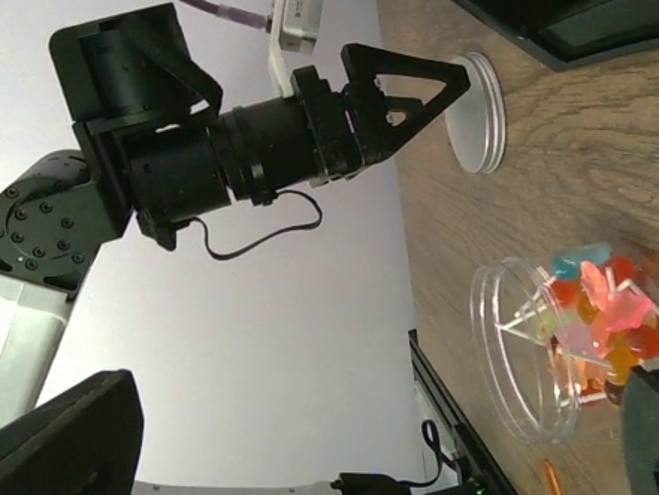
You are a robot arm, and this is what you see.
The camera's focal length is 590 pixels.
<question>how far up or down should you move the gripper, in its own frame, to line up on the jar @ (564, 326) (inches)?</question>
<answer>Move 3.6 in down.</answer>
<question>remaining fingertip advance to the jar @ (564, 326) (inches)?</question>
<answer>Still 5.5 in.</answer>
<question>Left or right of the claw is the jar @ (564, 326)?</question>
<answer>Confirmed: right.</answer>
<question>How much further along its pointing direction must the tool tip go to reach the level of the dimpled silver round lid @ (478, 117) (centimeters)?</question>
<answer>Roughly 31.9 cm ahead of the tips.</answer>
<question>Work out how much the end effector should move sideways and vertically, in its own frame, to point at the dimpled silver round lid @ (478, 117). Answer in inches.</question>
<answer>You'd move 2.7 in right and 2.1 in down.</answer>
